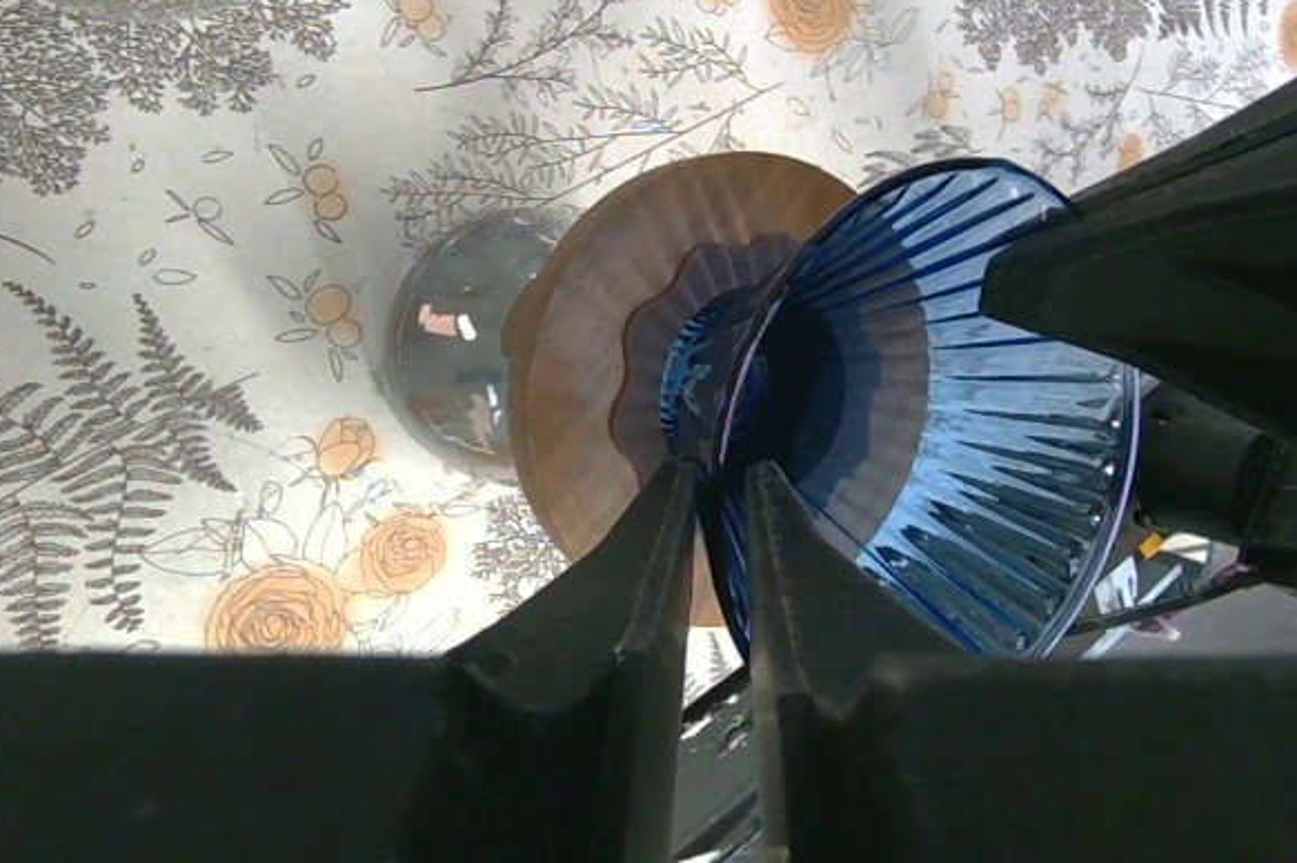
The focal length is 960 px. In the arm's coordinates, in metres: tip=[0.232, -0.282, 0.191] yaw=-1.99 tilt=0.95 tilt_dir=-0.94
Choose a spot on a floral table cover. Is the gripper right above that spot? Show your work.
Floral table cover: pixel (125, 190)
Going straight down, the gripper lands at: (608, 441)
Error right in the picture ~ -0.070 m
Error up in the picture ~ 0.053 m
Picture right, in the arm's axes = (cos(yaw), sin(yaw)) = (cos(-1.99), sin(-1.99)) = (-0.407, -0.913)
Picture up, in the arm's axes = (-sin(yaw), cos(yaw)) = (0.913, -0.407)
Move = error right * picture right + error up * picture up = -0.070 * (-0.407, -0.913) + 0.053 * (0.913, -0.407) = (0.077, 0.042) m
Target = tip + move = (0.232, -0.282) + (0.077, 0.042) = (0.309, -0.240) m
Distance to move = sqrt(0.077**2 + 0.042**2) = 0.088 m
Lined up (within 0.02 m)? 0.088 >= 0.02, so no
